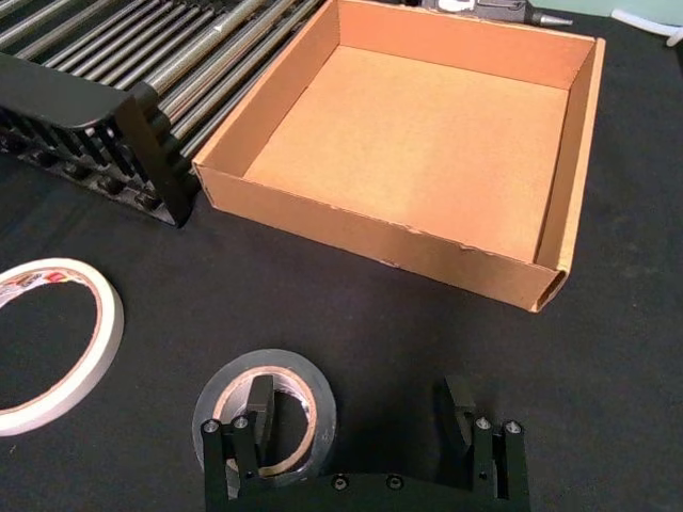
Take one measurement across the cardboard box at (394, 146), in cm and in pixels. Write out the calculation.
Actual span ≈ 20.2 cm
Opposite edges: (227, 118), (584, 178)
Span in the image = √((584 − 227)² + (178 − 118)²) = 362 px
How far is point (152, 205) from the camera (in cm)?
25.8
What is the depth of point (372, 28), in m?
0.339
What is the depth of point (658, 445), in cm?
18.0
